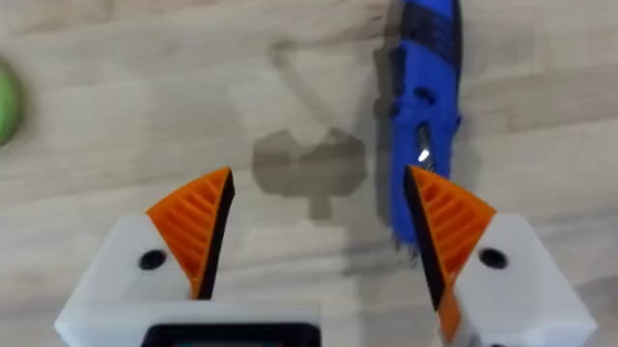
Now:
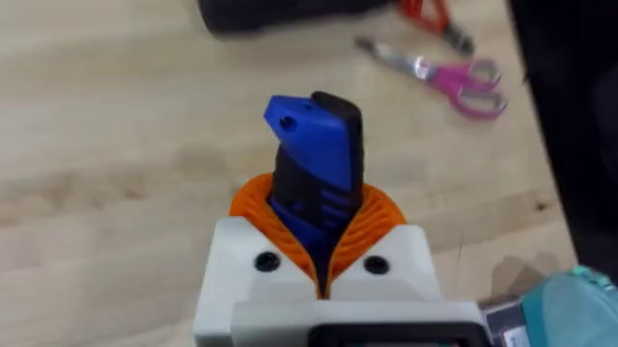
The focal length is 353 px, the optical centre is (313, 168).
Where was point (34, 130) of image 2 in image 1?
out of view
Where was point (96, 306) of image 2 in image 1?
[174, 156]
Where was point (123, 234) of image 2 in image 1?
[198, 74]
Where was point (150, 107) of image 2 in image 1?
out of view
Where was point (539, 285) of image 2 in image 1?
out of view
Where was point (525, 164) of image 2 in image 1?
out of view
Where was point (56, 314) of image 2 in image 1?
[134, 161]
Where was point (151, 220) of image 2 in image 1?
[230, 57]
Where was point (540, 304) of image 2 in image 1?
out of view
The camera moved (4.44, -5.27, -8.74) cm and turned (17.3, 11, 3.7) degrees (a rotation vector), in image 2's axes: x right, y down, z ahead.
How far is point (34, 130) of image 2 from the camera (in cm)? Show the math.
Same point in image 1: out of view, so can't triangulate
Depth ≈ 36.6 cm
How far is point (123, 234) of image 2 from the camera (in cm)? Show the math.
Same point in image 1: (198, 74)
Lens distortion: small
Without the rotation = (198, 74) rotated by (-17.3, -11, -3.7) degrees = (119, 190)
Disparity in y = 190 − 234 = -44 px
Pixels from centre = 190 − 168 = 22 px
Depth = (focal length × move down − pixels from centre × move ahead) ÷ disparity = (353 × (-5.27) − 22 × (-8.74)) ÷ (-44) = (-1860.31 − (-192.28)) ÷ (-44) = -1668.03 ÷ (-44) = 37.9 cm
